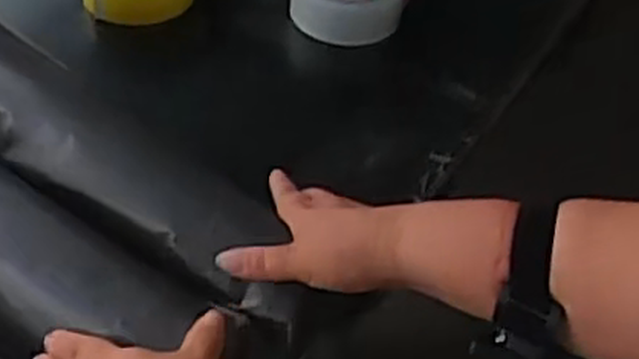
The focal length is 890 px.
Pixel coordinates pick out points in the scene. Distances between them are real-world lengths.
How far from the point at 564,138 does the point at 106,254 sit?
0.443 meters

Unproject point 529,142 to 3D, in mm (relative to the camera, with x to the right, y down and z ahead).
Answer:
(186, -34, 833)

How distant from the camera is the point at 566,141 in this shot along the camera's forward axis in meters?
0.841

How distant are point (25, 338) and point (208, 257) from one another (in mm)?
138

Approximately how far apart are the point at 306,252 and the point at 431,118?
312mm

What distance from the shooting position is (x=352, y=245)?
57.8 cm

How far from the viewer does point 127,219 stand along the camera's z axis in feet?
2.097

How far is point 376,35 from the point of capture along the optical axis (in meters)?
0.921

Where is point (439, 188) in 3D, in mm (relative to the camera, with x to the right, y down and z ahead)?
(105, 8, 822)

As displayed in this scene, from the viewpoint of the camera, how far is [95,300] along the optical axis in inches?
22.70

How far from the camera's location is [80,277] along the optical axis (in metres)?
0.590

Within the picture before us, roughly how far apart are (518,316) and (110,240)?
27.7 centimetres

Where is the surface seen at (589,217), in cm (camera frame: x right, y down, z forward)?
(14.9, 2.1, 52.6)

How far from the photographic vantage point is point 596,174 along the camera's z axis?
2.818ft

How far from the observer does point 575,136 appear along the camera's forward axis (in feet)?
2.753

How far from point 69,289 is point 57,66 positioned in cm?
28.3

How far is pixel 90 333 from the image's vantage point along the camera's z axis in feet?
1.855

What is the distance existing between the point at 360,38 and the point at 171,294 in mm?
413
